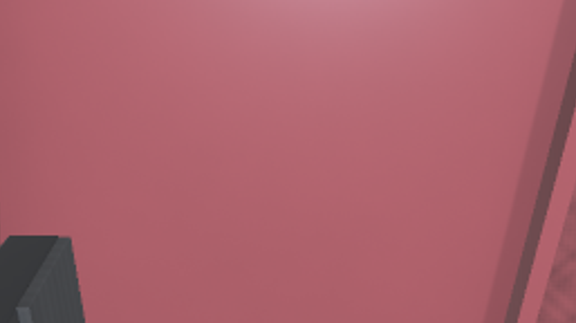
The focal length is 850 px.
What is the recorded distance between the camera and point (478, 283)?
222 millimetres

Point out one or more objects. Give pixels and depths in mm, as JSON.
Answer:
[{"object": "tray", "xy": [290, 93], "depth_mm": 203}]

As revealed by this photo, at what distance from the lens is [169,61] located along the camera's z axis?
0.201 meters

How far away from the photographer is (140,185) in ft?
0.707

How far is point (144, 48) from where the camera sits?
0.657 ft

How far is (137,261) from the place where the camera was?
0.739ft
